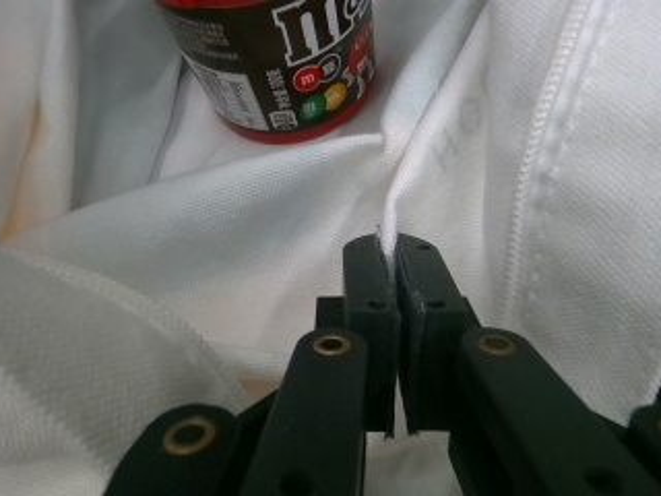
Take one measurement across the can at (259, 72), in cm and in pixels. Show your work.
Actual span ≈ 6.0 cm
Edges: (193, 72), (374, 72)
Apparent span = 374 − 193 = 181 px
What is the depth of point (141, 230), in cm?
11.2
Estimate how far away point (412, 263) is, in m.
0.091
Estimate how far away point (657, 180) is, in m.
0.081
